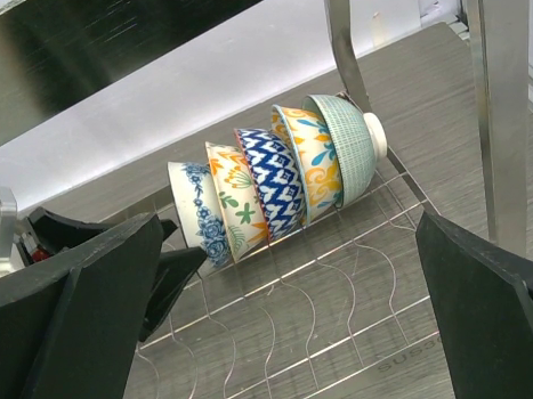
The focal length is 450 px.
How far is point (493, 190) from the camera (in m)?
0.23
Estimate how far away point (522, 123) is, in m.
0.20
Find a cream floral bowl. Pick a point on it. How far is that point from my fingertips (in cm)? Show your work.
Where the fingertips would meet: pixel (287, 224), depth ~ 14.9 cm
Cream floral bowl: pixel (240, 208), depth ~ 38.5 cm
Forward = object depth - fingertip depth = 38.5 - 14.9 = 23.6 cm
Right of the fingertips ~ -4.4 cm
Down from the fingertips ~ 1.4 cm
Total distance = sqrt(forward**2 + right**2 + down**2) = sqrt(23.6**2 + (-4.4)**2 + 1.4**2) = 24.0 cm
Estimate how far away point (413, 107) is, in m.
0.55
